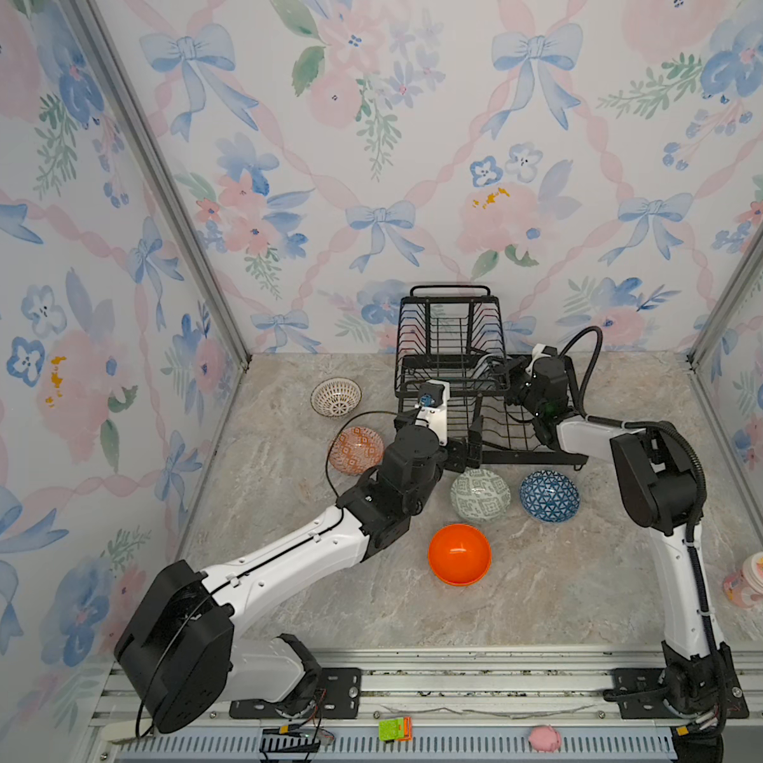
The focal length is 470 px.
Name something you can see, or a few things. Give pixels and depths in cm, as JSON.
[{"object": "dark blue patterned bowl", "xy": [550, 497], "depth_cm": 96.3}, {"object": "orange plastic bowl", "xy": [460, 554], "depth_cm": 86.5}, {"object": "white lattice bowl", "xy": [337, 397], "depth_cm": 111.6}, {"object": "green patterned bowl", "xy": [481, 496], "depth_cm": 96.1}]
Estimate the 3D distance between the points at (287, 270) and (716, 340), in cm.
103.5
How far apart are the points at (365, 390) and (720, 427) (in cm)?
85.9
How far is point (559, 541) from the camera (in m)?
0.922
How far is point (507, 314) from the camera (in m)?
1.166
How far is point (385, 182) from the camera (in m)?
0.918
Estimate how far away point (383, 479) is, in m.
0.607
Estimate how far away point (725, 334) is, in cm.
115.1
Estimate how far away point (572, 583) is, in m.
0.868
